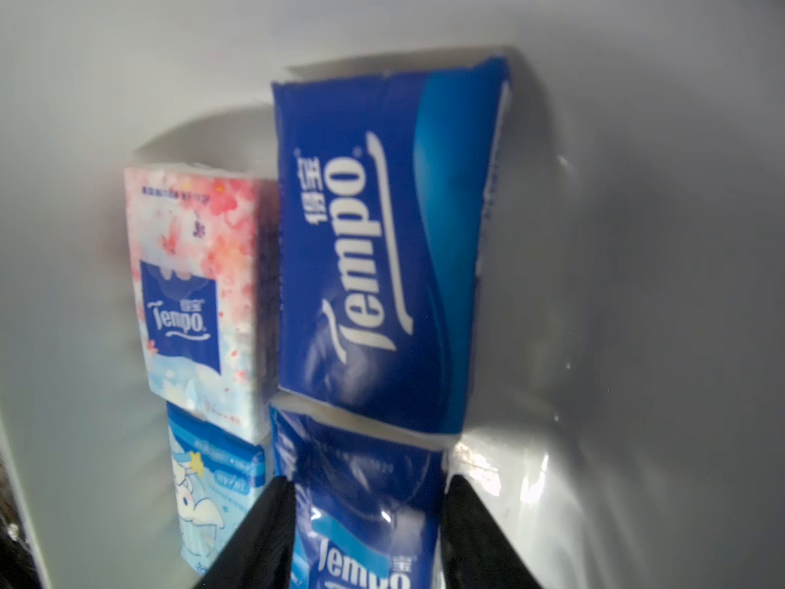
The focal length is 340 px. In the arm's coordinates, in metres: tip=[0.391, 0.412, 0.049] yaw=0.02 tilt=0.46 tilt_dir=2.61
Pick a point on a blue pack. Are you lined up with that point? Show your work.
Blue pack: at (366, 533)
Spot straight below the gripper: (365, 488)
Gap right in the picture ≈ 0.003 m
Gap up in the picture ≈ -0.008 m
Picture right, in the arm's axes = (cos(yaw), sin(yaw)) = (cos(0.02), sin(0.02)) = (1.000, 0.020)
Picture up, in the arm's axes = (-sin(yaw), cos(yaw)) = (-0.020, 1.000)
Move = gap right × picture right + gap up × picture up = 0.003 × (1.000, 0.020) + (-0.008) × (-0.020, 1.000) = (0.003, -0.008) m
Goal = tip + move = (0.391, 0.412) + (0.003, -0.008) = (0.394, 0.404) m
Length of the move = √(0.003² + (-0.008)²) = 0.009 m
Lined up (within 0.02 m)? 0.009 < 0.02, so yes
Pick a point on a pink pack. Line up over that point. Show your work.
Pink pack: at (198, 298)
Spot straight below the gripper: (365, 488)
Gap right in the picture ≈ -0.047 m
Gap up in the picture ≈ 0.048 m
Picture right, in the arm's axes = (cos(yaw), sin(yaw)) = (cos(0.02), sin(0.02)) = (1.000, 0.020)
Picture up, in the arm's axes = (-sin(yaw), cos(yaw)) = (-0.020, 1.000)
Move = gap right × picture right + gap up × picture up = -0.047 × (1.000, 0.020) + 0.048 × (-0.020, 1.000) = (-0.048, 0.047) m
Goal = tip + move = (0.391, 0.412) + (-0.048, 0.047) = (0.343, 0.459) m
Length of the move = √((-0.048)² + 0.047²) = 0.067 m
Lined up to begin with (within 0.02 m)? 0.067 ≥ 0.02, so no
